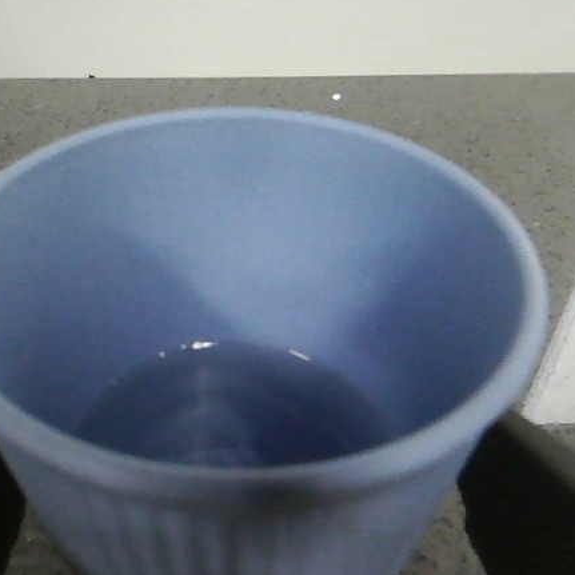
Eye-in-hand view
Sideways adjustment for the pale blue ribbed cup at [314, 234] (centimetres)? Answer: Probably 1.3 cm right.
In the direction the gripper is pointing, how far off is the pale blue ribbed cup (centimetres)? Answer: About 2.2 cm, forward only.
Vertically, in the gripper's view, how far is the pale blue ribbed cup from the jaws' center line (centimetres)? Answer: Moving 3.5 cm up aligns it.
